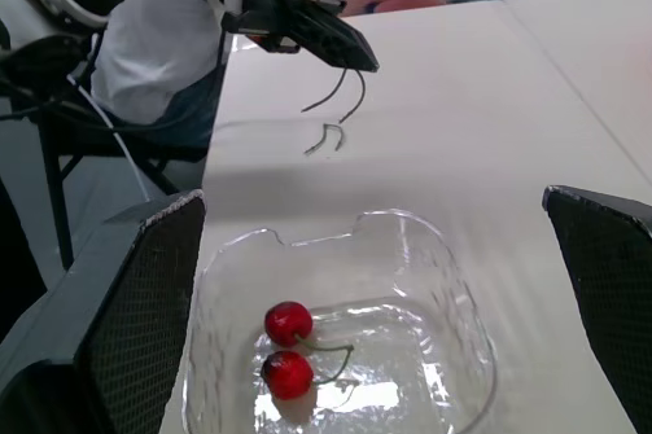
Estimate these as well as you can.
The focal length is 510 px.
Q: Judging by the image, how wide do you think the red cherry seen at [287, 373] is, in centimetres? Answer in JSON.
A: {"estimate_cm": 2.7}
